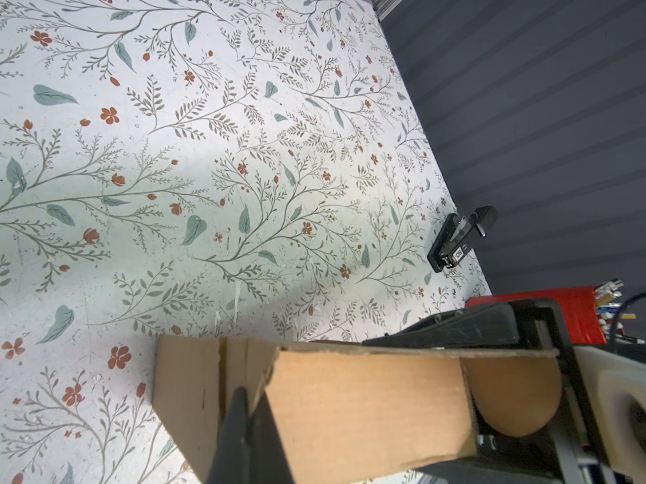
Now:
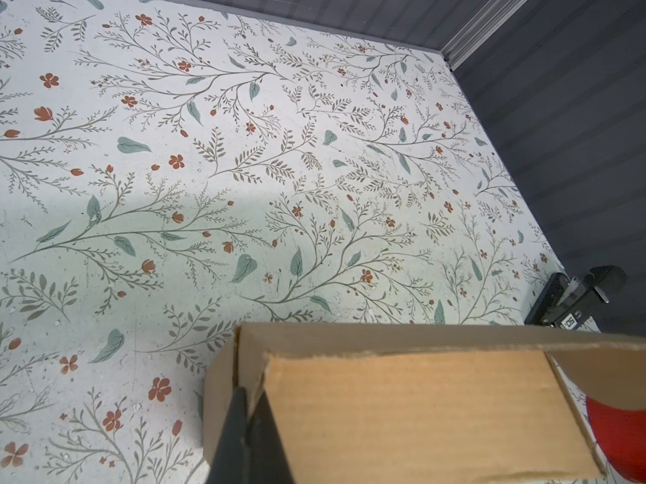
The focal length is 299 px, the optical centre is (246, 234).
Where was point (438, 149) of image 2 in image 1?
[367, 103]
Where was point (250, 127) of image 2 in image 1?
[189, 75]
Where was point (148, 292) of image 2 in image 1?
[94, 263]
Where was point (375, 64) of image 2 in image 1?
[312, 9]
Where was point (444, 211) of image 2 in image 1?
[371, 164]
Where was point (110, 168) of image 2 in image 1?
[29, 124]
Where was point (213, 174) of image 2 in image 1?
[153, 130]
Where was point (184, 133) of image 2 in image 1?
[114, 82]
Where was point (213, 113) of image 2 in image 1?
[146, 58]
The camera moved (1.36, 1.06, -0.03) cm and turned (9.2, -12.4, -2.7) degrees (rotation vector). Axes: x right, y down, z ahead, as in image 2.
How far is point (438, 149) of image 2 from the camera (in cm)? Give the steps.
In image 1: (367, 103)
Lens distortion: small, but non-square pixels can throw off triangulation
Estimated depth: about 49.0 cm
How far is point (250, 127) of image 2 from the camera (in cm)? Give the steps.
In image 1: (189, 75)
Lens distortion: small, but non-square pixels can throw off triangulation
Estimated depth: about 36.2 cm
